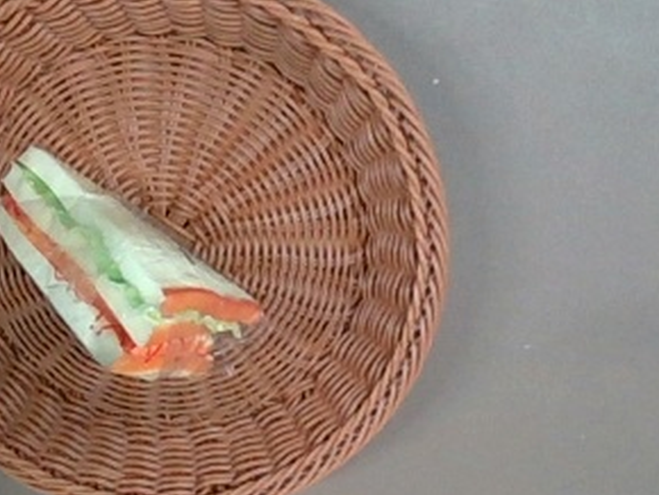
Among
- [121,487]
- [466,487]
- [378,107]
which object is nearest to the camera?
[378,107]

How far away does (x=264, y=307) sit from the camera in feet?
1.581

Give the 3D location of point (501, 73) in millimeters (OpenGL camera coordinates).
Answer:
(86, 88, -476)

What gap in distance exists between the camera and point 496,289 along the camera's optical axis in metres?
0.499

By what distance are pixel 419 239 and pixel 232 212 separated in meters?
0.102

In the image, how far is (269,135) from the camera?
1.520 feet

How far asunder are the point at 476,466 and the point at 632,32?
24.9 cm

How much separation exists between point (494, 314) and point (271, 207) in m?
0.139

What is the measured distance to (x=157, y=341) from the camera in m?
0.369

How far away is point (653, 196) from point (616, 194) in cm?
1.9

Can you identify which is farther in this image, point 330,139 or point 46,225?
point 330,139

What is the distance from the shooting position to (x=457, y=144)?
1.583 ft

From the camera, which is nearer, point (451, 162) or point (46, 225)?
point (46, 225)

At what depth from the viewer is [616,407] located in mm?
516

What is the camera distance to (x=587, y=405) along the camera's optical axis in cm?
51.5

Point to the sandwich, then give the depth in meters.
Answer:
[112,269], 0.387 meters

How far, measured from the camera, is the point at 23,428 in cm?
46.9

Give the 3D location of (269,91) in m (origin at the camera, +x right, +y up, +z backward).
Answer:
(-0.032, 0.079, -0.461)

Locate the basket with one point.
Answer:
[371,348]
